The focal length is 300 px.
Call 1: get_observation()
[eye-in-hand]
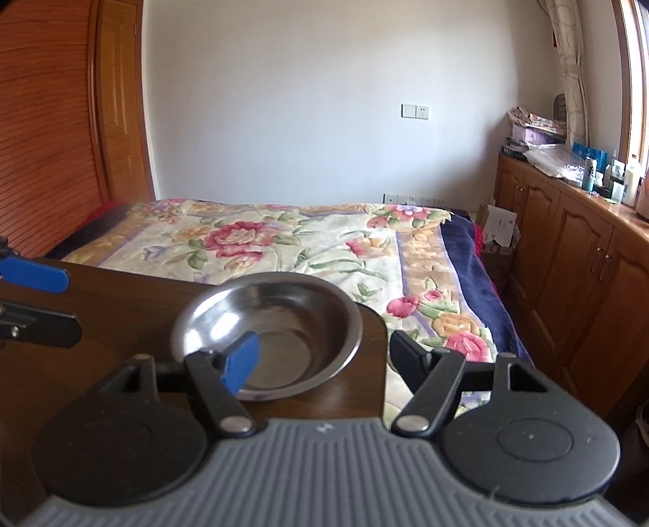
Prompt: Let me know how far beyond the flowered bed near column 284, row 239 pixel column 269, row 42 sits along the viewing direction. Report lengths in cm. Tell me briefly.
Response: By about 48.4 cm.

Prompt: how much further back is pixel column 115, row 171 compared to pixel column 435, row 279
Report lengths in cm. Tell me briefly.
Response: About 84.3 cm.

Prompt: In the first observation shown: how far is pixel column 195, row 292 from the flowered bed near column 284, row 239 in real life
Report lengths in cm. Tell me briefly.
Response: About 72.4 cm.

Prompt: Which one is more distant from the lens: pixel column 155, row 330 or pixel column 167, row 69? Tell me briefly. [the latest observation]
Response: Pixel column 167, row 69, I'd say.

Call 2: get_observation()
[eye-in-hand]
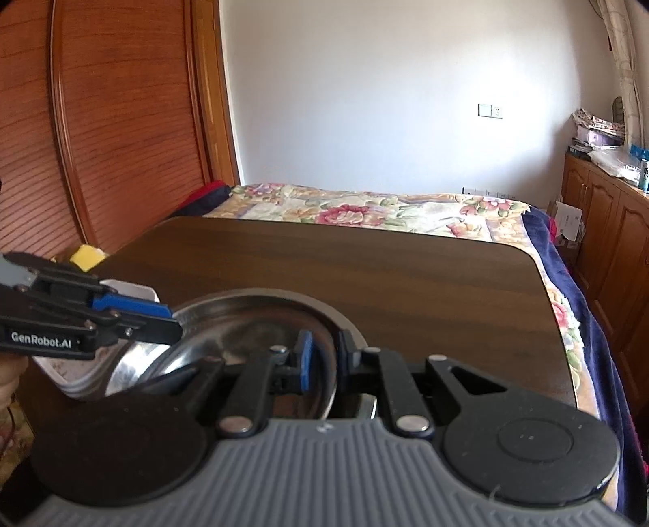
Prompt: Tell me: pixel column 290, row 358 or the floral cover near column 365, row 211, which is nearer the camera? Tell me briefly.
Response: Pixel column 290, row 358 is closer to the camera.

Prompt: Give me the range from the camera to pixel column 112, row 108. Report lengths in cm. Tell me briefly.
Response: The camera is 76.6 cm from pixel column 112, row 108.

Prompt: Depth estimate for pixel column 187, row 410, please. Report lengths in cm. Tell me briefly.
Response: 6.0 cm or so.

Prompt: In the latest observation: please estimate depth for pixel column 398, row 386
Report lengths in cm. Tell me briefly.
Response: 7.1 cm, roughly.

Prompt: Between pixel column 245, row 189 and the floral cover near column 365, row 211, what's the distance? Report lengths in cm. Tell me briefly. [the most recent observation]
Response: My estimate is 62.9 cm.

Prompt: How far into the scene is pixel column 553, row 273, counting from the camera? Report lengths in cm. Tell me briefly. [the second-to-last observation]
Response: Around 104.5 cm.

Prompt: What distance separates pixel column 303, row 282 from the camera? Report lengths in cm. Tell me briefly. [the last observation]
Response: 33.4 cm or so.

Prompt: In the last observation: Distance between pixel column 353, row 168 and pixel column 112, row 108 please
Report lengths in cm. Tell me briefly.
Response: Around 166.3 cm.

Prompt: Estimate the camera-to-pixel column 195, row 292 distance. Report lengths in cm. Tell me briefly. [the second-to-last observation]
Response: The depth is 29.3 cm.

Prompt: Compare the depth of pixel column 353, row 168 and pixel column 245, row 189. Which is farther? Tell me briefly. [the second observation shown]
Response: That's pixel column 353, row 168.

